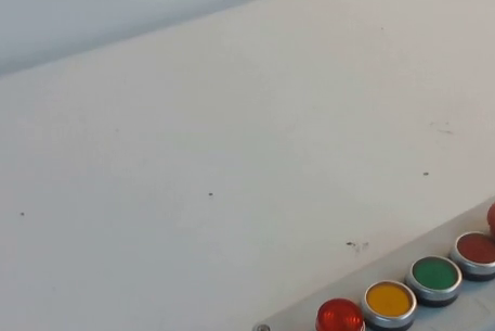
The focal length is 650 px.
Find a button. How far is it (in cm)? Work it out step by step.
Location: (390, 304)
Edges: (361, 307), (416, 307)
Size in the image = 416 - 361 = 55 px
Real size ≈ 2.9 cm
Distance = focal length * real size / size in the image = 650 * 2.9 / 55 = 34.3 cm
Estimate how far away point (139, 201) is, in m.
0.550
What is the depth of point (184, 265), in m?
0.494
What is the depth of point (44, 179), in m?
0.581
